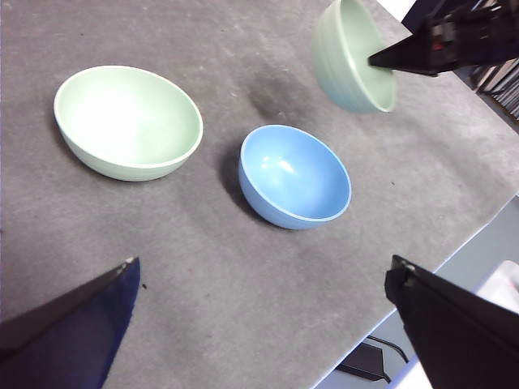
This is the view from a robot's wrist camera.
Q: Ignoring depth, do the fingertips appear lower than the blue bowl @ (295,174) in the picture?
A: Yes.
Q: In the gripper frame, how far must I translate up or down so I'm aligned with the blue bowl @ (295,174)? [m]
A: Move the gripper 0.069 m down.
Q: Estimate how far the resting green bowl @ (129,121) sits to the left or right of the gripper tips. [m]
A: Around 0.153 m to the left.
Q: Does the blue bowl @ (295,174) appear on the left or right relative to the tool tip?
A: It's right for the blue bowl @ (295,174).
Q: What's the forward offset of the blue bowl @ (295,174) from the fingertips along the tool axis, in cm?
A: Roughly 33.6 cm.
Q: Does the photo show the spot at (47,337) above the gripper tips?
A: No.
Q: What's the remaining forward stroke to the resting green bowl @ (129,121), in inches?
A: 11.9 in more.
